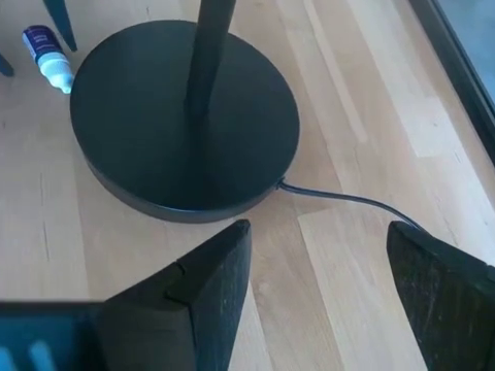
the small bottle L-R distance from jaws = Left: 17.4 cm
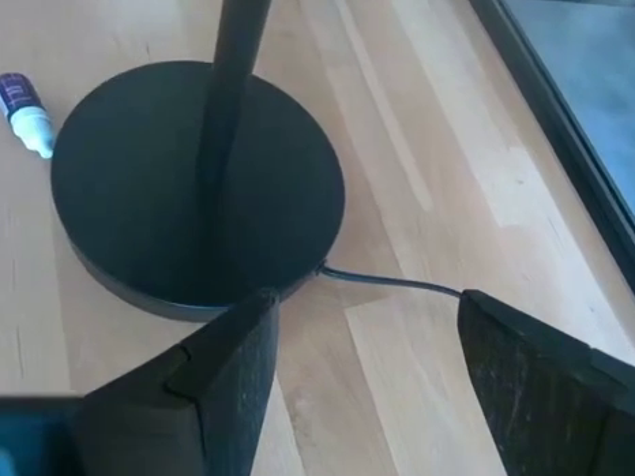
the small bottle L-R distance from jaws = Left: 17.3 cm
